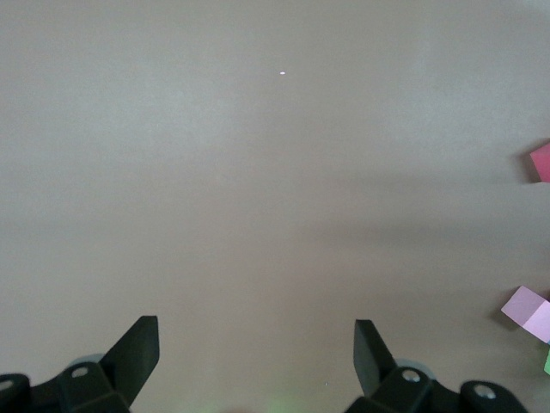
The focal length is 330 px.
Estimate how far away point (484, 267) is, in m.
0.636
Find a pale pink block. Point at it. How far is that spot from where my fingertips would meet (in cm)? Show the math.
Where the fingertips would meet: at (256, 336), depth ≈ 16.4 cm
Pale pink block: at (526, 301), depth ≈ 61.5 cm
Ahead = object depth - fingertip depth = 61.5 - 16.4 = 45.1 cm
Right of the fingertips ≈ 47.3 cm
Down from the fingertips ≈ 10.8 cm
Total distance = √(ahead² + right² + down²) = √(45.1² + 47.3² + 10.8²) = 66.2 cm
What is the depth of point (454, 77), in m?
0.566
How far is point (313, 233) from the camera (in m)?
0.623
